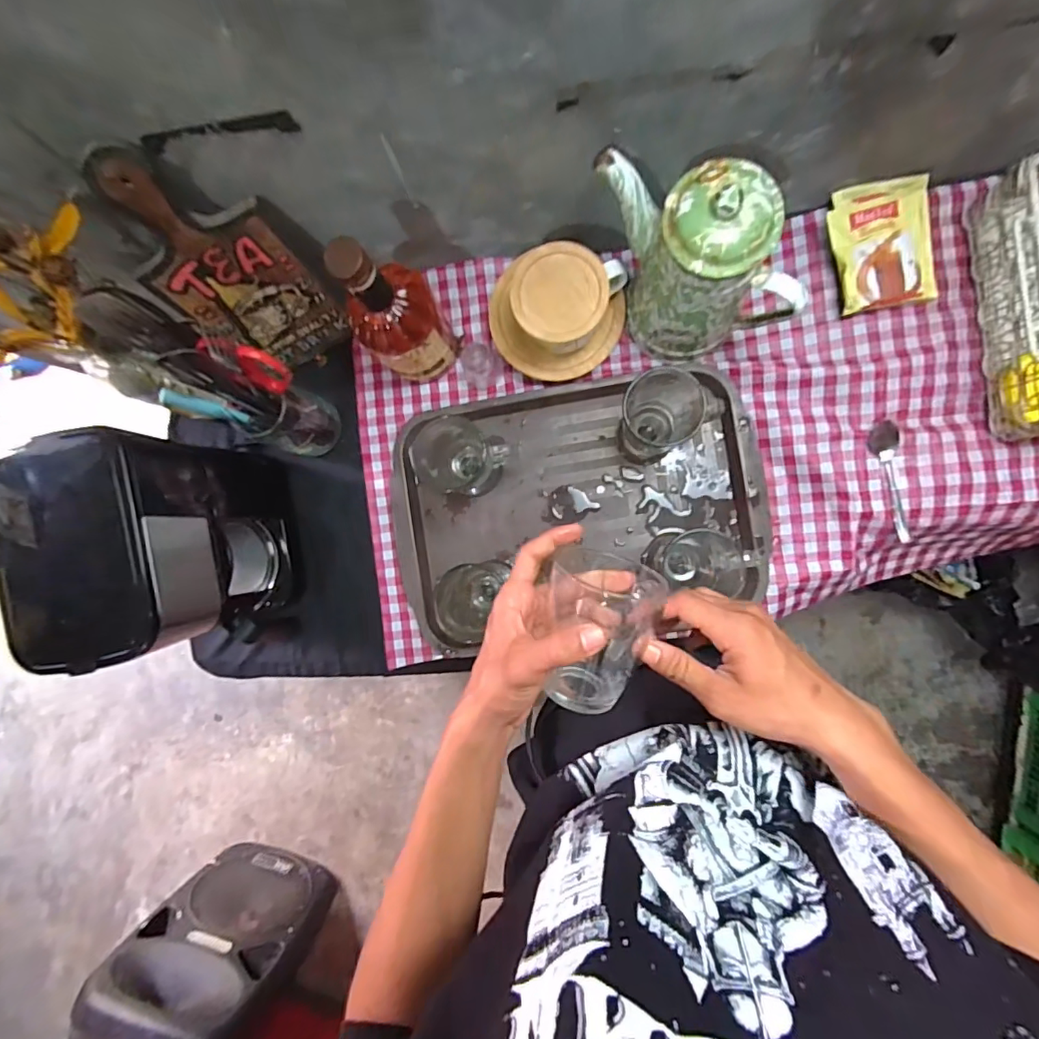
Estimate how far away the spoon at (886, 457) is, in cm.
55.6
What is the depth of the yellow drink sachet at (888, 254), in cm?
55.3
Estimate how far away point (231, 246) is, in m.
0.524
